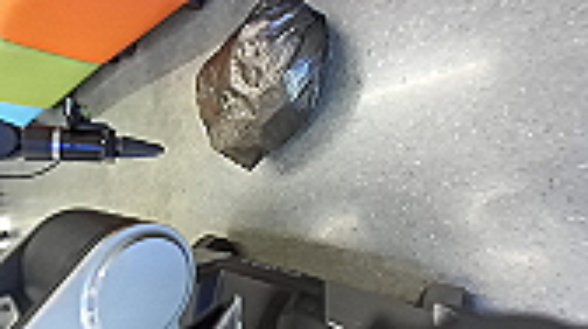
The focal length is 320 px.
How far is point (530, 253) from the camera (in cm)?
51.2
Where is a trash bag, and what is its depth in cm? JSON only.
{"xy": [264, 82], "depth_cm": 63.2}
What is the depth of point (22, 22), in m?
0.930
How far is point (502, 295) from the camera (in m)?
0.531
